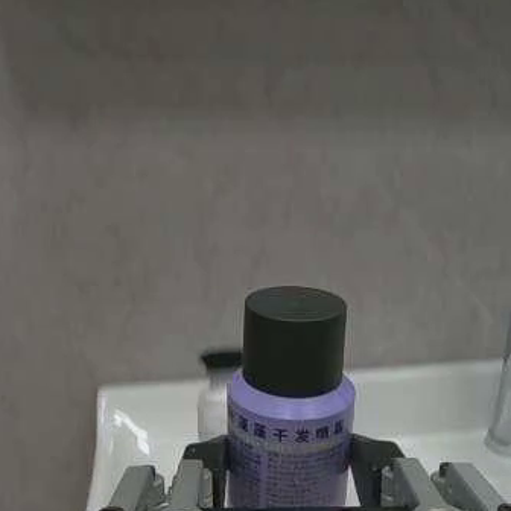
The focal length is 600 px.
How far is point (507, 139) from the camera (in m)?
0.57
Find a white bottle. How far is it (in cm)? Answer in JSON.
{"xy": [221, 364], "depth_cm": 37.3}
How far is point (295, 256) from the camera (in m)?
0.56
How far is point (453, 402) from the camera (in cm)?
58.8
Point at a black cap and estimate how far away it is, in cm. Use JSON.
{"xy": [292, 324], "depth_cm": 17.8}
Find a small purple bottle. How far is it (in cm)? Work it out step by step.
Position in the image: (292, 394)
Endpoints: (228, 396), (355, 396)
Size in the image = 355 - 228 = 127 px
Physical size ≈ 4.1 cm
Distance from the camera = focal length × physical size / size in the image = 600 × 4.1 / 127 = 19.4 cm
